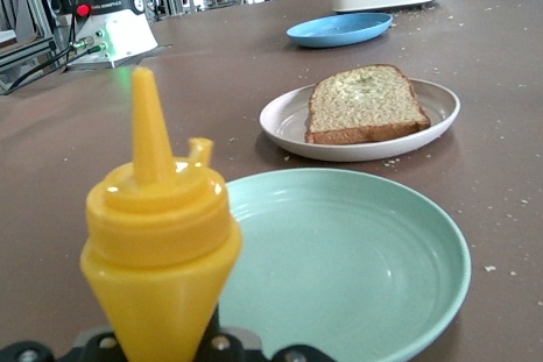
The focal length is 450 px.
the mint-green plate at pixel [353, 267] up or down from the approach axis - down
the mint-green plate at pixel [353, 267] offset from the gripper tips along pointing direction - 12 cm
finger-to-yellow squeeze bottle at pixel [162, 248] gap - 7 cm
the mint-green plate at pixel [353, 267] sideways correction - right by 10 cm
